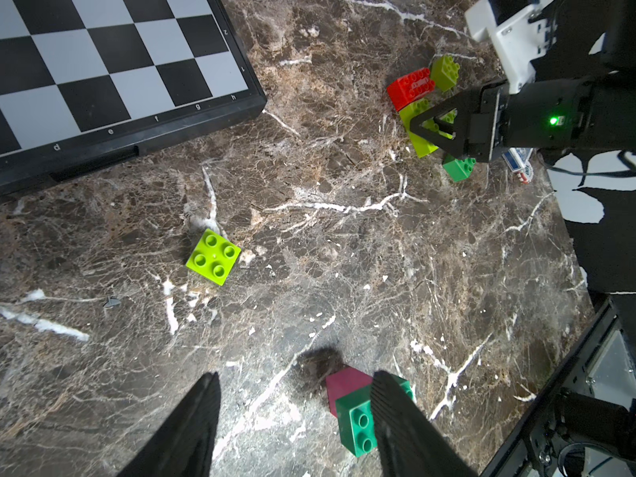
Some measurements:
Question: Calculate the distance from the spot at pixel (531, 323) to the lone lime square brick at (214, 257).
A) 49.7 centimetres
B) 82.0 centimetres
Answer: A

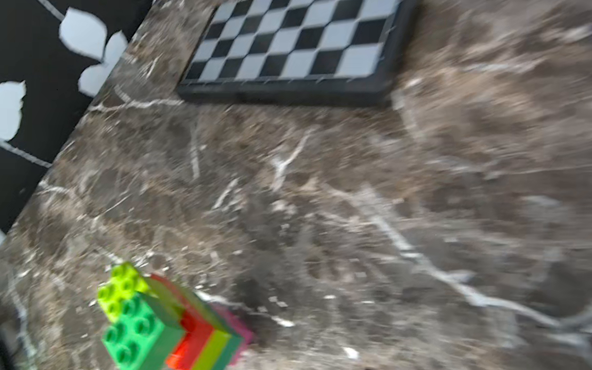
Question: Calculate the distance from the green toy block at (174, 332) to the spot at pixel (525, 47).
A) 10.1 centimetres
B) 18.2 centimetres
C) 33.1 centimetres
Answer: C

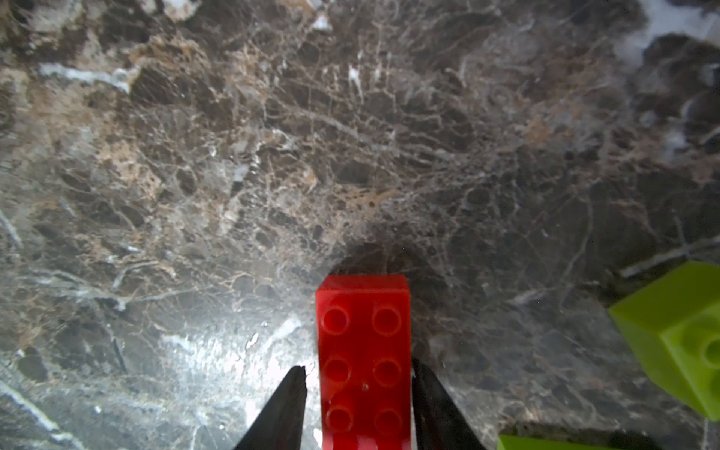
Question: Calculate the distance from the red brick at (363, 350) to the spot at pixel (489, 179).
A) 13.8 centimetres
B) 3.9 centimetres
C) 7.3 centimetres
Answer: C

